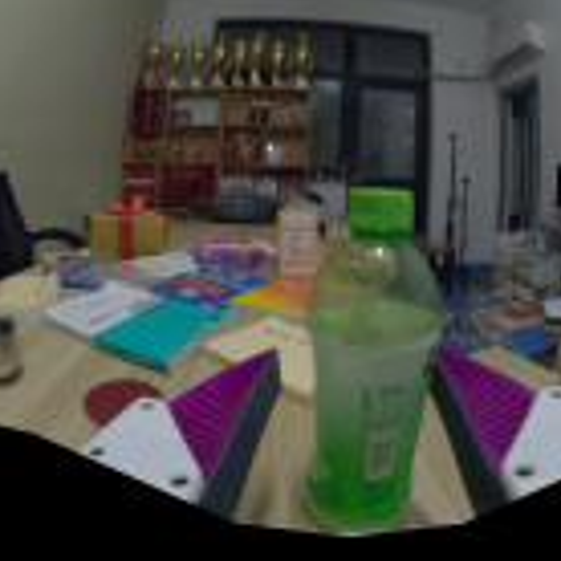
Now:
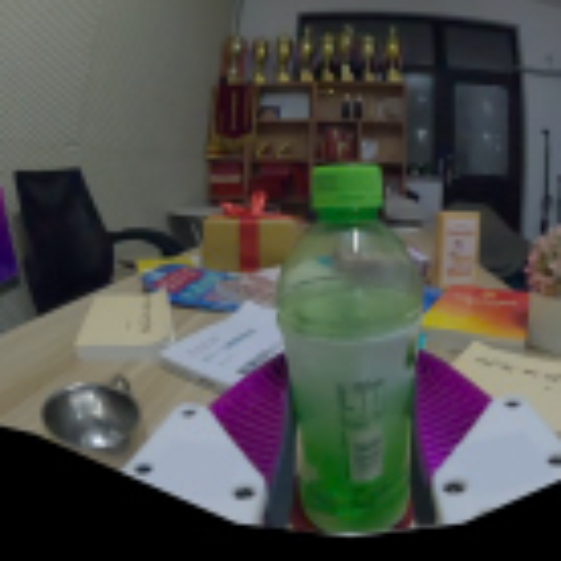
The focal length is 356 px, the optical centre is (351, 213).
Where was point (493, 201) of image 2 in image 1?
hidden
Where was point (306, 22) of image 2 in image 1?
[223, 27]
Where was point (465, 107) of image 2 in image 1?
[372, 113]
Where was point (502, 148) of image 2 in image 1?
[408, 152]
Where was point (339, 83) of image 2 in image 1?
[248, 88]
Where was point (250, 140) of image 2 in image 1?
[161, 144]
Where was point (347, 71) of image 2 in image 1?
[256, 76]
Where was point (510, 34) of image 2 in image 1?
[422, 41]
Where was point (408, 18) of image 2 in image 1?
[321, 25]
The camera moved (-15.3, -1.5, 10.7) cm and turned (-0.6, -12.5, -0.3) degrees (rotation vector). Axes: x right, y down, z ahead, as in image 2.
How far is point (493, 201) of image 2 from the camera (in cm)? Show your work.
Match in image 1: hidden, so can't triangulate
Depth by eye ~ 328.1 cm
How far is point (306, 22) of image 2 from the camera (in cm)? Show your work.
Match in image 1: (223, 27)
Lens distortion: too large to triangulate
Depth by eye ~ 321.1 cm
